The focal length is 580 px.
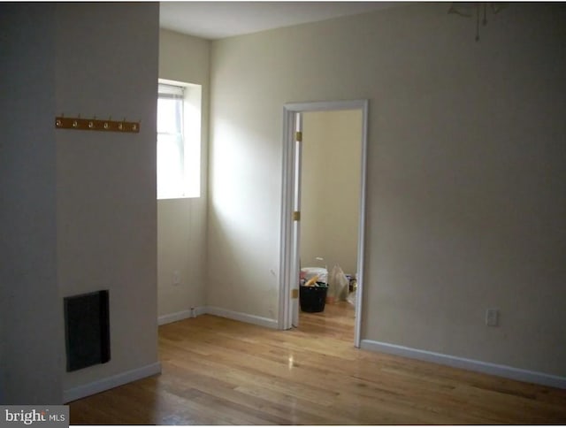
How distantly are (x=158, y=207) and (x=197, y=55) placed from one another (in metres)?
1.46

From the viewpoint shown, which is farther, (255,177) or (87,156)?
(255,177)

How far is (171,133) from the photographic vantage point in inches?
212

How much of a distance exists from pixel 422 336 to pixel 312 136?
3.02m

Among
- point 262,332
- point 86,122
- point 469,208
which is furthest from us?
point 262,332

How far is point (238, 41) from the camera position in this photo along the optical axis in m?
5.29

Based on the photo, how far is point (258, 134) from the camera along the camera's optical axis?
5.23 m

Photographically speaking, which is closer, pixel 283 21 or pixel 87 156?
pixel 87 156

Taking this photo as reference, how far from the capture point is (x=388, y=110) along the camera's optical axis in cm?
445

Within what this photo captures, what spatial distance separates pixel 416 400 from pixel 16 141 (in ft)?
9.37

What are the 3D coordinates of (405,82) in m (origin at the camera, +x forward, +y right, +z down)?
(4.35, 0.92, -0.98)

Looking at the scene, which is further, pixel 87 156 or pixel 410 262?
pixel 410 262

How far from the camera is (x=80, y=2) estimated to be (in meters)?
3.41

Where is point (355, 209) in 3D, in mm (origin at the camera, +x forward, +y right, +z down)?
(6770, 840, -57)

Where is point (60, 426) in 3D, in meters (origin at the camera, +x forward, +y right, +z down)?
(3.13, -1.20, 1.15)

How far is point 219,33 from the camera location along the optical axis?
17.0 feet

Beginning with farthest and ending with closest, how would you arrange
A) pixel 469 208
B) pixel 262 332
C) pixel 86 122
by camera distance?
pixel 262 332 → pixel 469 208 → pixel 86 122

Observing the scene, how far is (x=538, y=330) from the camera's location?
3924 millimetres

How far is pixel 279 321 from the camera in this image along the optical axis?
520cm

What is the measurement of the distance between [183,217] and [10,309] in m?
2.22

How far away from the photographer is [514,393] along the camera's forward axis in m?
3.77

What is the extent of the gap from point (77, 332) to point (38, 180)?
3.09 feet

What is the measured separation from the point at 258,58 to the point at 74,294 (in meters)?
2.71
